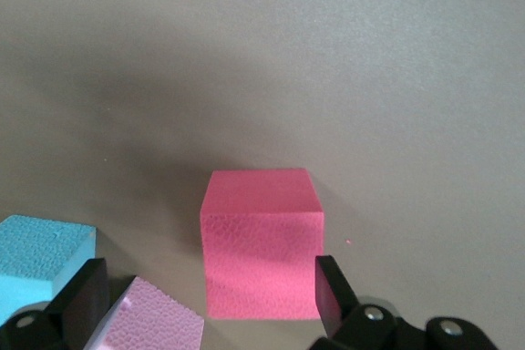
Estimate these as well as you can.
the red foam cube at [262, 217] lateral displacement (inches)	right by 1
